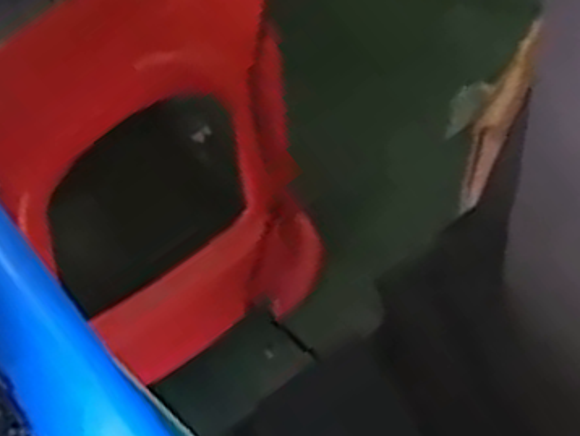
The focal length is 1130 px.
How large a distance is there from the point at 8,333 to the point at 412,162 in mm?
1037

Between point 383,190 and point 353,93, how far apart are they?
0.372 ft

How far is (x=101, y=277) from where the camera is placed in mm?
1251

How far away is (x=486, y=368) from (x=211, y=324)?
0.552 meters

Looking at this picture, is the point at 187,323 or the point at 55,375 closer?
the point at 55,375

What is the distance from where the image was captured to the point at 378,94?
1284 mm

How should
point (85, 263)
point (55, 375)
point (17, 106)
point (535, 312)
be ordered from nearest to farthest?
point (55, 375), point (535, 312), point (17, 106), point (85, 263)

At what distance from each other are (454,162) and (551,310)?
92.8 centimetres

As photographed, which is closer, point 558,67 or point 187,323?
point 558,67

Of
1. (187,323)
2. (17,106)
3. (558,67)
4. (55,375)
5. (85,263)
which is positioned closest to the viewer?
(55,375)

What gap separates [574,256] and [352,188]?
0.947 meters

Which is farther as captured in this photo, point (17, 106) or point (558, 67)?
point (17, 106)

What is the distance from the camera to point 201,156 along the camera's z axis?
1.270m

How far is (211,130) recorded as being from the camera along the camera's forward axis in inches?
49.58

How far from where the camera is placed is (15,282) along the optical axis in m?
0.282

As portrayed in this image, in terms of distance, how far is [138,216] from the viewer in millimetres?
1254

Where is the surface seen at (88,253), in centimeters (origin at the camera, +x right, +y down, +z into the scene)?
(-22.3, 4.0, 123.8)

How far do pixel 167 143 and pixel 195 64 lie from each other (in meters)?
0.470

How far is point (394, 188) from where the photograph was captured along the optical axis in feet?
4.194

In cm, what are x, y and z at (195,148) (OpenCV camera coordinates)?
(-10.6, -7.8, 126.3)

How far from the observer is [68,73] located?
0.744 m

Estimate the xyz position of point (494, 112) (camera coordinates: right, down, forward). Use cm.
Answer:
(17.2, -8.9, 97.0)

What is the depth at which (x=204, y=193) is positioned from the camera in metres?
1.279
